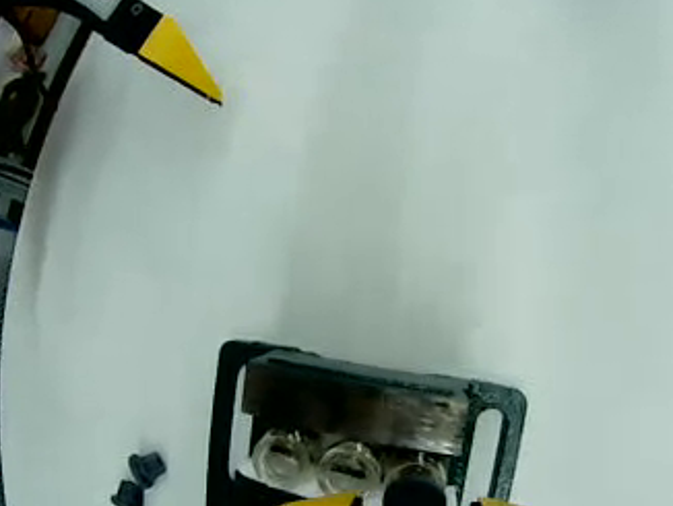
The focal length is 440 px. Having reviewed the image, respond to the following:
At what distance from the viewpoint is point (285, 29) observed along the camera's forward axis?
0.748ft

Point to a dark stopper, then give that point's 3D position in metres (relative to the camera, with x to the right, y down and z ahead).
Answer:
(415, 494), at (0.021, 0.068, 0.109)

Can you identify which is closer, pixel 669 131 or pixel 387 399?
pixel 387 399

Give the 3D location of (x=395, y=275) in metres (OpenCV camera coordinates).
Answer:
(0.025, 0.010, 0.188)

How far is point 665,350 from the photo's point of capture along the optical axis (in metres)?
0.16

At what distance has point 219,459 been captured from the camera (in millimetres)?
183

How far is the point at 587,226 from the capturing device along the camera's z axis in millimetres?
176

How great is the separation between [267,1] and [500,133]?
0.16 meters

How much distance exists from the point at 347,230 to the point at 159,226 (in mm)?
100

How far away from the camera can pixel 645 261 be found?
0.17 meters

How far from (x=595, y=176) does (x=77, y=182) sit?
290 millimetres

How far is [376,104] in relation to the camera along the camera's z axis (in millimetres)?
207

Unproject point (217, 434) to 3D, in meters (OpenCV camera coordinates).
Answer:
(-0.057, 0.082, 0.186)

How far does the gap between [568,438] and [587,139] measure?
14.3 centimetres

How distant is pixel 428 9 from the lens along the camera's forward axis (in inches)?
8.44

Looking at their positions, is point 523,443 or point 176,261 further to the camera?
point 176,261

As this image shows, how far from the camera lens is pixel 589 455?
0.16 metres

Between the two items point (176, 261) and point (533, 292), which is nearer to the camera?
point (533, 292)
